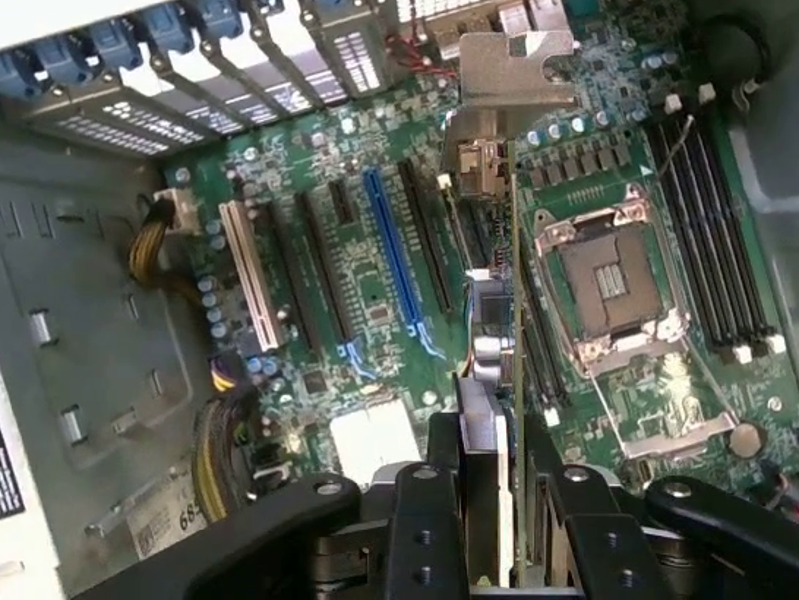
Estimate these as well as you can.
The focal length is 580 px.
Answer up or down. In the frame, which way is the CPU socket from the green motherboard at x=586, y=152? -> Down.
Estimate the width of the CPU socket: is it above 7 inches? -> No.
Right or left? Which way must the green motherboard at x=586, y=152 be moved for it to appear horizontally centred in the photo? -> Left.
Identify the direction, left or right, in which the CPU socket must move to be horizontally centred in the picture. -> Left.
